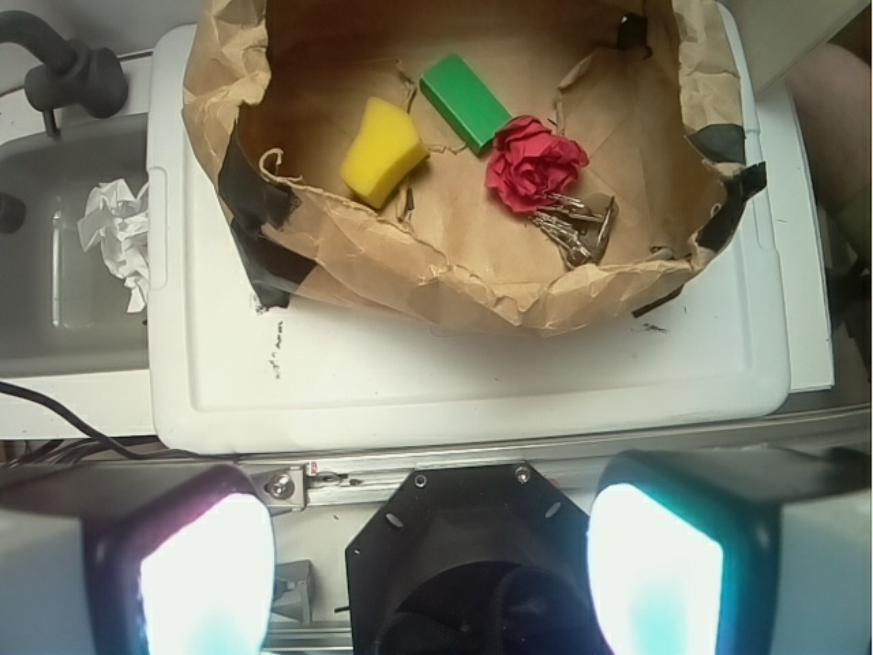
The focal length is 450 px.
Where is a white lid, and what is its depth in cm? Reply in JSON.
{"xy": [450, 375], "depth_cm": 28.6}
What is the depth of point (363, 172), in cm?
25.8
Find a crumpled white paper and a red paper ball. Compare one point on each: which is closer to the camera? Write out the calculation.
Crumpled white paper: pixel (120, 232), depth ~ 32.1 cm
Red paper ball: pixel (534, 161), depth ~ 25.4 cm
Comparison: 25.4 < 32.1
Answer: red paper ball
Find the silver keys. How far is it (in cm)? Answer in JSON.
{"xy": [574, 227], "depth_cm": 28.4}
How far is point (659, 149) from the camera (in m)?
0.284
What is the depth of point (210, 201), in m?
0.293
